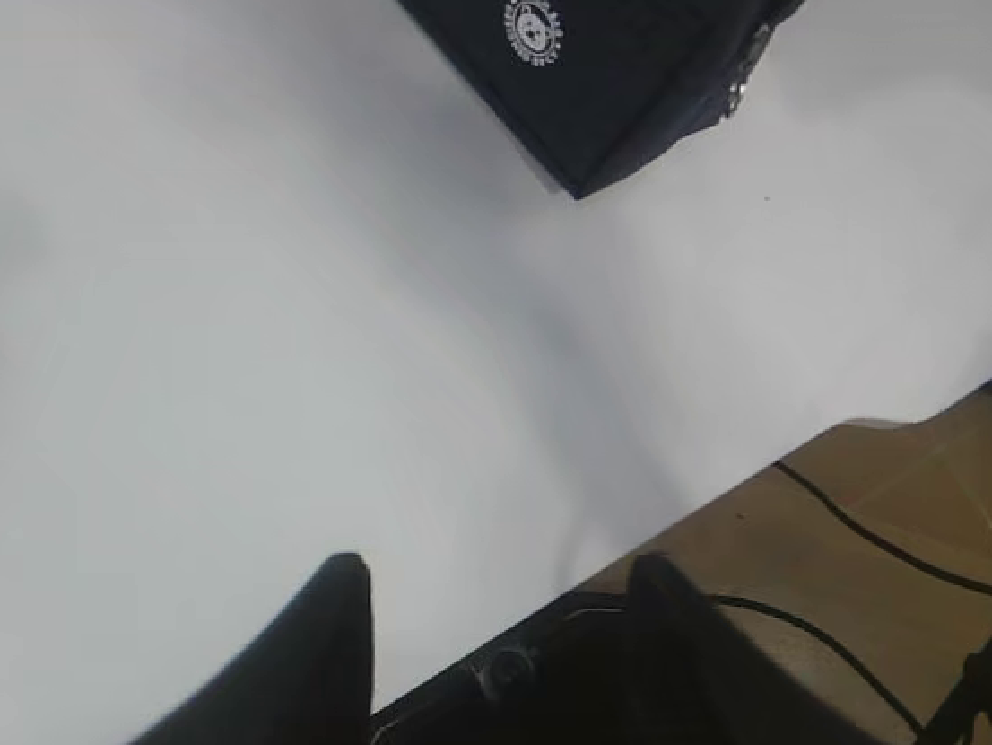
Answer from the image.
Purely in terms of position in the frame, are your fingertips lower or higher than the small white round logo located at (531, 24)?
lower
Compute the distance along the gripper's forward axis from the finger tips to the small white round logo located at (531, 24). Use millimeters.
358 millimeters
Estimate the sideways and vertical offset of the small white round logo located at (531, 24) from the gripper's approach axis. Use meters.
0.020 meters to the right and 0.080 meters up
